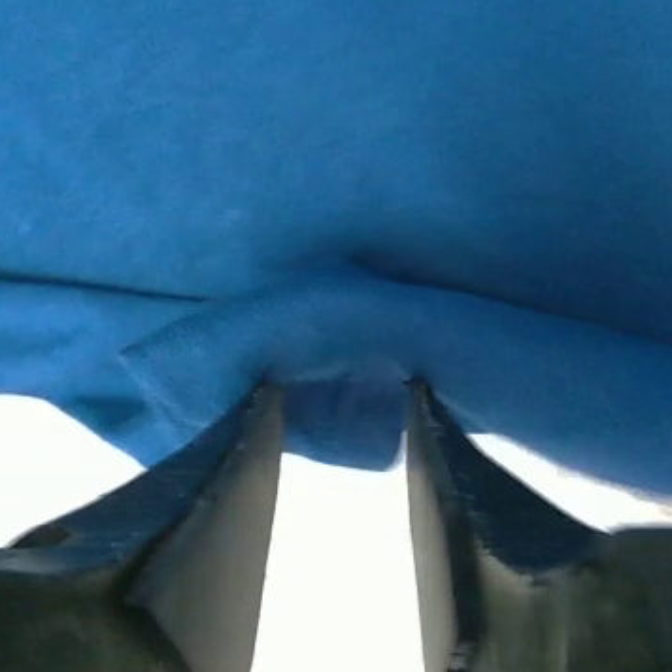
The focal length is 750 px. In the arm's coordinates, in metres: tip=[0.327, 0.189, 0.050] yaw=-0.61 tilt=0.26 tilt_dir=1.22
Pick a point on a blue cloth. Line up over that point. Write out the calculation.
Blue cloth: pixel (576, 144)
Spot straight below the gripper: (346, 368)
Error right in the image ≈ 0.045 m
Error up in the image ≈ 0.040 m
Image right, in the arm's axes = (cos(yaw), sin(yaw)) = (cos(-0.61), sin(-0.61)) = (0.820, -0.573)
Image up, in the arm's axes = (-sin(yaw), cos(yaw)) = (0.573, 0.820)
Move = error right × image right + error up × image up = 0.045 × (0.820, -0.573) + 0.040 × (0.573, 0.820) = (0.060, 0.007) m
Goal = tip + move = (0.327, 0.189) + (0.060, 0.007) = (0.387, 0.196) m
Distance to move = √(0.060² + 0.007²) = 0.060 m
Lined up already (within 0.02 m)? 0.060 ≥ 0.02, so no
